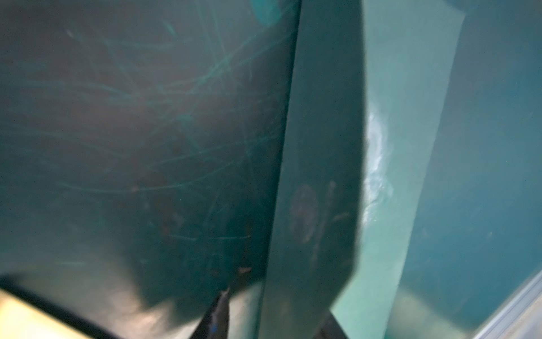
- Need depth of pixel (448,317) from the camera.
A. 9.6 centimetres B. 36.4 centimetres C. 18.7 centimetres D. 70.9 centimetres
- C. 18.7 centimetres
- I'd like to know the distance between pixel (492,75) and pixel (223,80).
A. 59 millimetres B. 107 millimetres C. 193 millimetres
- C. 193 millimetres
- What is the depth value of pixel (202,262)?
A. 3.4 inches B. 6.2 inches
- A. 3.4 inches
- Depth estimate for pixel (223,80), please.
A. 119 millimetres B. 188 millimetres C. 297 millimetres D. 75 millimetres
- D. 75 millimetres
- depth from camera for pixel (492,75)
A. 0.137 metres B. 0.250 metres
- A. 0.137 metres
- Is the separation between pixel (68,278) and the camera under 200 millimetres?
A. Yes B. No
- A. Yes
